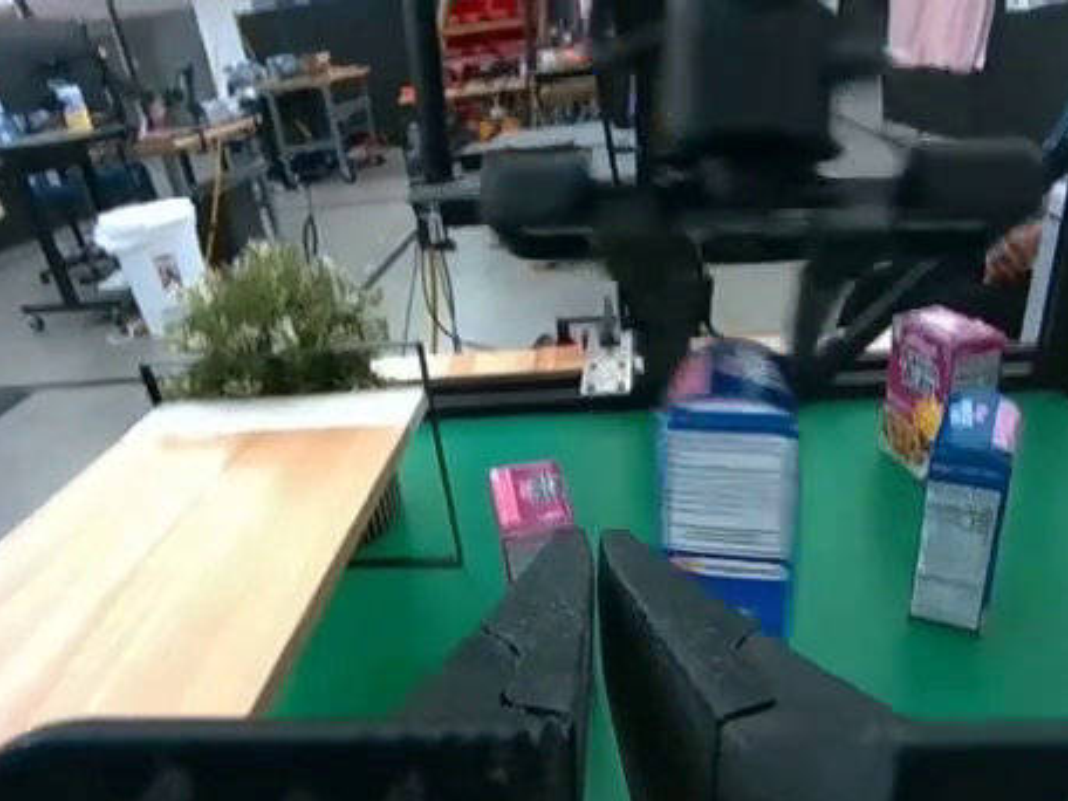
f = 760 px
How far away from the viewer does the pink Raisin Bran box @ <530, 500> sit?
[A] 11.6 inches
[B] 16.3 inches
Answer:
[B]
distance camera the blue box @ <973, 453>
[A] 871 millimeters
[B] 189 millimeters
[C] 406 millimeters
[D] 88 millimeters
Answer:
[C]
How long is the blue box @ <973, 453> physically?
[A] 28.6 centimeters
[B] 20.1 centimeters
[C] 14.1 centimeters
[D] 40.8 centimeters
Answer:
[C]
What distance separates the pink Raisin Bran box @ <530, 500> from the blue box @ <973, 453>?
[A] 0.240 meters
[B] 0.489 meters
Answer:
[A]
